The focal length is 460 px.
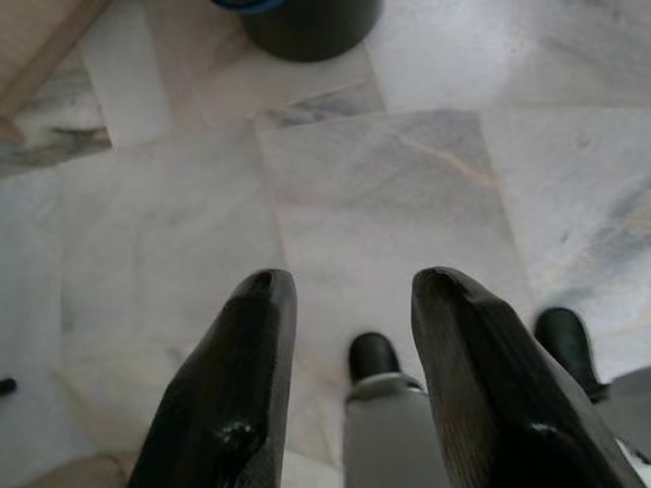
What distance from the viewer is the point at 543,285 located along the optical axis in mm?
629

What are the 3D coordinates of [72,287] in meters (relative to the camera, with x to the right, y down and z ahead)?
(-0.411, 0.070, 0.726)

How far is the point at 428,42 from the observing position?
2.286 ft

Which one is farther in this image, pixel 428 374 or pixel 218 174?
pixel 218 174

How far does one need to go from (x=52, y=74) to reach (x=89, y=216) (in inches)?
10.09

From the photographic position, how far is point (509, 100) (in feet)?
2.21

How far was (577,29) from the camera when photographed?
682 mm

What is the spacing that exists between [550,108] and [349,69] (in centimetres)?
30.5

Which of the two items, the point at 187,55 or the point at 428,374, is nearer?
the point at 428,374

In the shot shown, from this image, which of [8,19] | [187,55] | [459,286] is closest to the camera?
[459,286]

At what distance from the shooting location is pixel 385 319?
2.118ft

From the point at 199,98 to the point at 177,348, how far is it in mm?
396

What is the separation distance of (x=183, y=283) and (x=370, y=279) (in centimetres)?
28.5

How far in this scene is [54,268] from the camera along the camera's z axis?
73.6cm

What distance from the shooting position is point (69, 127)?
755 mm

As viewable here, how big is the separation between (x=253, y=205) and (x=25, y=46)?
40.0 centimetres

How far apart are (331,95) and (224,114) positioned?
172mm

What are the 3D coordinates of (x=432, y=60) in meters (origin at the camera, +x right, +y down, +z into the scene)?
(0.163, -0.281, 0.692)

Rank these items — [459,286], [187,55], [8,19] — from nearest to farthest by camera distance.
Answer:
[459,286]
[8,19]
[187,55]

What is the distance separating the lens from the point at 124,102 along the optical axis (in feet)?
2.44

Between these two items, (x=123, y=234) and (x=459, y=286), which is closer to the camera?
(x=459, y=286)

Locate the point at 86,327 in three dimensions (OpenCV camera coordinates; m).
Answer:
(-0.384, 0.134, 0.716)

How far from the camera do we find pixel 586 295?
62.2cm
